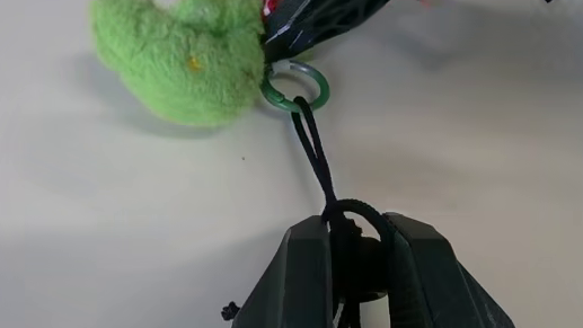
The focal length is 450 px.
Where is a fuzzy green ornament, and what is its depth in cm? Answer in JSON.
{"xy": [190, 56], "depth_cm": 11.5}
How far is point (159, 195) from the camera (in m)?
0.120
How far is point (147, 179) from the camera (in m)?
0.122
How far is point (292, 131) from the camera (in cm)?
14.1
